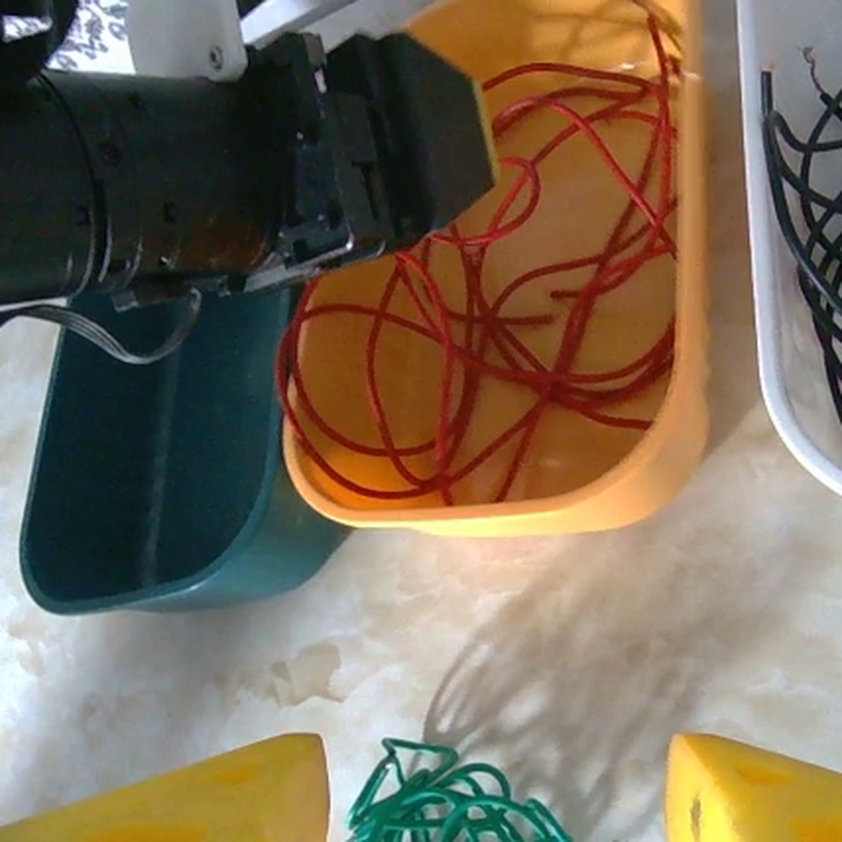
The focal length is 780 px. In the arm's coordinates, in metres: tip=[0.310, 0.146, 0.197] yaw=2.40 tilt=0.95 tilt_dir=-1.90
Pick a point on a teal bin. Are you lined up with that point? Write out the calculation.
Teal bin: pixel (166, 506)
Spot straight below the gripper: (780, 786)
Gap right in the image ≈ -0.301 m
Gap up in the image ≈ 0.148 m
Image right, in the arm's axes = (cos(yaw), sin(yaw)) = (cos(2.40), sin(2.40)) = (-0.737, 0.675)
Image up, in the arm's axes = (-sin(yaw), cos(yaw)) = (-0.675, -0.737)
Move = gap right × image right + gap up × image up = -0.301 × (-0.737, 0.675) + 0.148 × (-0.675, -0.737) = (0.122, -0.312) m
Goal = tip + move = (0.310, 0.146) + (0.122, -0.312) = (0.432, -0.166) m
Distance to move = √(0.122² + (-0.312)²) = 0.335 m
Lined up (within 0.02 m)? 0.335 ≥ 0.02, so no
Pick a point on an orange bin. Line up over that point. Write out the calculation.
Orange bin: pixel (498, 38)
Spot straight below the gripper: (780, 786)
Gap right in the image ≈ -0.069 m
Gap up in the image ≈ 0.319 m
Image right, in the arm's axes = (cos(yaw), sin(yaw)) = (cos(2.40), sin(2.40)) = (-0.737, 0.675)
Image up, in the arm's axes = (-sin(yaw), cos(yaw)) = (-0.675, -0.737)
Move = gap right × image right + gap up × image up = -0.069 × (-0.737, 0.675) + 0.319 × (-0.675, -0.737) = (-0.164, -0.282) m
Goal = tip + move = (0.310, 0.146) + (-0.164, -0.282) = (0.146, -0.136) m
Distance to move = √((-0.164)² + (-0.282)²) = 0.326 m
Lined up already (within 0.02 m)? 0.326 ≥ 0.02, so no
